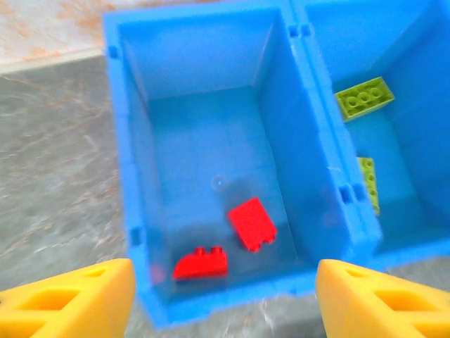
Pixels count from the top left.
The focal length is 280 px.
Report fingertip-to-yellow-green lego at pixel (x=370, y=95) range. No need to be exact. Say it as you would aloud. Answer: Thirty centimetres.
